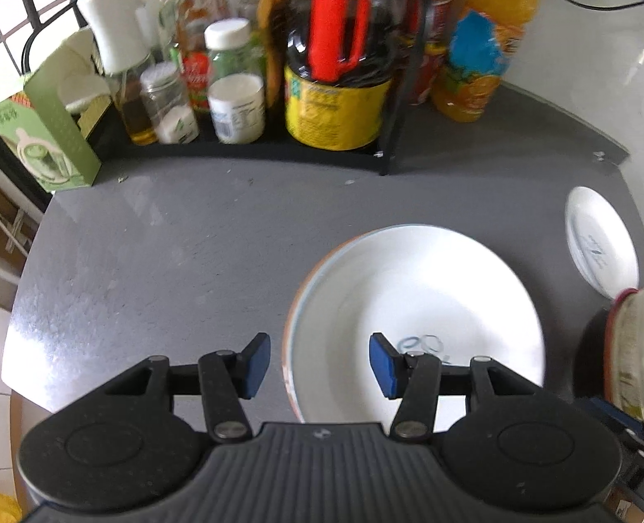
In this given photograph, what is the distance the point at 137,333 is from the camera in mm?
220

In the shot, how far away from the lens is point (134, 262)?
0.245 metres

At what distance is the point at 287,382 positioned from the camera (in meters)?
0.184

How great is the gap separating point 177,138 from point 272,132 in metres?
0.102

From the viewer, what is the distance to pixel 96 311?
0.223 metres

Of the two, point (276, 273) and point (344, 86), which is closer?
point (344, 86)

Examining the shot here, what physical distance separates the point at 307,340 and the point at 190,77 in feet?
0.902

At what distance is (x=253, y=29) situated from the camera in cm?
20.4

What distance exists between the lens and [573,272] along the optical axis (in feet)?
0.912

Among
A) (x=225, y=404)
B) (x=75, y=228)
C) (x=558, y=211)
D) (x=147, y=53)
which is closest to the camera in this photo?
(x=225, y=404)

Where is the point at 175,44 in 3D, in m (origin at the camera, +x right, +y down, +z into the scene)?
(-0.142, -0.210, 0.218)

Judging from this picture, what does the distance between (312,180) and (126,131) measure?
0.252 meters

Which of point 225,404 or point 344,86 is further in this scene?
point 344,86

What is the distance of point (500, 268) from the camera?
0.222m

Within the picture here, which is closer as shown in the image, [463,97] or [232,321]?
[232,321]

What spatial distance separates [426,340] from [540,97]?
45.1 cm

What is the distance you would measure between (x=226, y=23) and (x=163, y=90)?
0.278ft

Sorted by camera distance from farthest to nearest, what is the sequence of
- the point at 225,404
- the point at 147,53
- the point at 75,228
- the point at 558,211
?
the point at 558,211
the point at 75,228
the point at 147,53
the point at 225,404

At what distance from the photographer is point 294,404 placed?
0.178 meters

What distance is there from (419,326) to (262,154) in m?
0.219

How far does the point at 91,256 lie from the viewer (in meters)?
0.243

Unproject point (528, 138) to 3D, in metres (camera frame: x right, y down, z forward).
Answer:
(0.320, -0.191, 0.368)

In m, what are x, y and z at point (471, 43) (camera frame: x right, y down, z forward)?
(0.168, -0.247, 0.251)
